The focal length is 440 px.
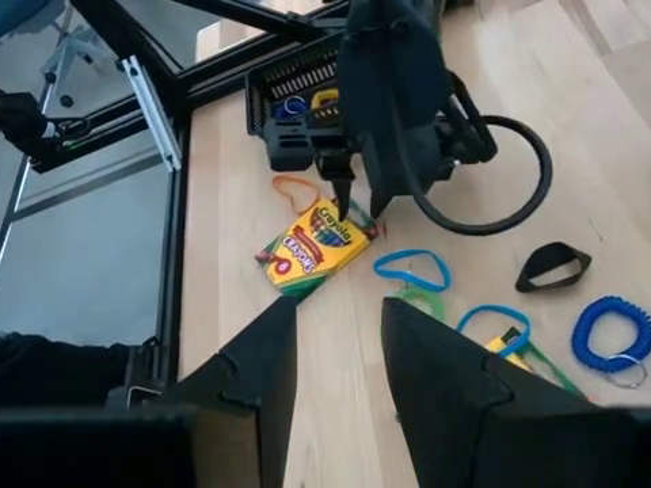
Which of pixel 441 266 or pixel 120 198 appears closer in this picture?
pixel 441 266

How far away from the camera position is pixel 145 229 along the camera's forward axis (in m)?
1.798

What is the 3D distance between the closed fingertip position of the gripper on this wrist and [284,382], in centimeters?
3.5

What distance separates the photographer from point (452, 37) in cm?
52.7

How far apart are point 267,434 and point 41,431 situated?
3.8 centimetres

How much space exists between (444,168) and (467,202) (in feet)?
0.335

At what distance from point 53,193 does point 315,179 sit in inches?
86.05

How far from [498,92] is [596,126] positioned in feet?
0.328

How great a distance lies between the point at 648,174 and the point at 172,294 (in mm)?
464

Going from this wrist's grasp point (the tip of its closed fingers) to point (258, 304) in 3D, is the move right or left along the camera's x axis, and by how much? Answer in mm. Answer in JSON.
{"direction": "left", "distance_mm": 74}

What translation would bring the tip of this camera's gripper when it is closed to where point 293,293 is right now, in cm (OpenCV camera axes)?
(-3.7, 3.1, 32.5)

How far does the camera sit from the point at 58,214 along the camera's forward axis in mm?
2065

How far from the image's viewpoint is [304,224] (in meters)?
0.467

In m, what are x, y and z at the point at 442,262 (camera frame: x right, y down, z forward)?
(0.103, 0.016, 0.396)

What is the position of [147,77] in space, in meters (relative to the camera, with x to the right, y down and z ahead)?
(-0.237, -0.220, 0.567)

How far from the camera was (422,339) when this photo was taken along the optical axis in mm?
81

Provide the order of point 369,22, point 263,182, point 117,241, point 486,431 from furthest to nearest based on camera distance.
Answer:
point 117,241
point 263,182
point 369,22
point 486,431

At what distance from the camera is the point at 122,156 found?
2.120m

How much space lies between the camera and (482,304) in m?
0.370

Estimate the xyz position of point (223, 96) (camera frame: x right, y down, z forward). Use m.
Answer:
(-0.149, -0.213, 0.628)

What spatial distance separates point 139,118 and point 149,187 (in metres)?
1.376

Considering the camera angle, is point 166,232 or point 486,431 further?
point 166,232

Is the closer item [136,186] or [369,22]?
[369,22]

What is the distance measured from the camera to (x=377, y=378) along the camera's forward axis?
1.213 feet

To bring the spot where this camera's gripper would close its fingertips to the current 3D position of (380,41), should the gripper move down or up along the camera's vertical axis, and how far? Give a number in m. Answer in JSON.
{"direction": "up", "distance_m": 0.128}

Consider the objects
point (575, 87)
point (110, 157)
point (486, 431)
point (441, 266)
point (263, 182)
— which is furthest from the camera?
point (110, 157)

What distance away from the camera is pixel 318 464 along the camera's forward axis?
1.160 ft
